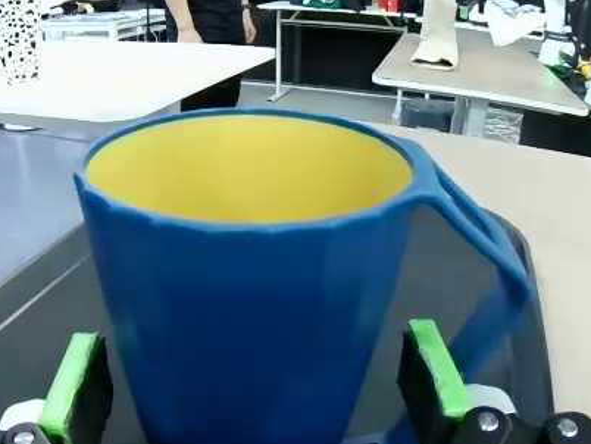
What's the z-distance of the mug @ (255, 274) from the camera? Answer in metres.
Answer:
0.094 m
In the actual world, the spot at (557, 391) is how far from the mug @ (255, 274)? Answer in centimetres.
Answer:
19.1 cm
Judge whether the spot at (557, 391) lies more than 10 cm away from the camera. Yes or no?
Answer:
yes
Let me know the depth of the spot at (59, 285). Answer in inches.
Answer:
10.5 in
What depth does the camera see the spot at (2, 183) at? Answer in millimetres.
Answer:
2448 mm
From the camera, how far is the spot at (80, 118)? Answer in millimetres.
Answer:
630 mm
